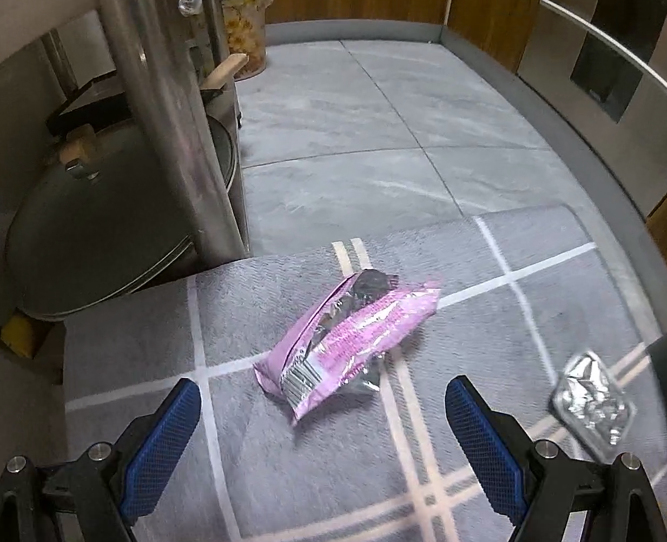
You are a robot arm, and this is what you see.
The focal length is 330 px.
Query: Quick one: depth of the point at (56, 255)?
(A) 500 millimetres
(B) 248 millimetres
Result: B
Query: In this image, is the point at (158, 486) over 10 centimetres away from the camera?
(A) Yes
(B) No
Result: B
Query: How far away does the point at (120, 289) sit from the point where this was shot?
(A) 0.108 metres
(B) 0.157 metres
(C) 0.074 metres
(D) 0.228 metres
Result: D
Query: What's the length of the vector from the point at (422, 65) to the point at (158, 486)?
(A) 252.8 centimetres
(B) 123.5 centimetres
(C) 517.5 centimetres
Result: B
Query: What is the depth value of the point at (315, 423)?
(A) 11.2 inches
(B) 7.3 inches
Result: B
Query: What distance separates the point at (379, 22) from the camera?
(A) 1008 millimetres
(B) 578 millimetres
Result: A
